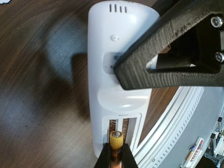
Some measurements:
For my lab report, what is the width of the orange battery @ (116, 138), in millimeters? 11 mm
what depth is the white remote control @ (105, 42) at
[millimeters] 55 mm
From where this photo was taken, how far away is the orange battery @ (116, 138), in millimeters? 82 mm
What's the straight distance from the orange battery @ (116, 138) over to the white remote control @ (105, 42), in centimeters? 6.7 cm
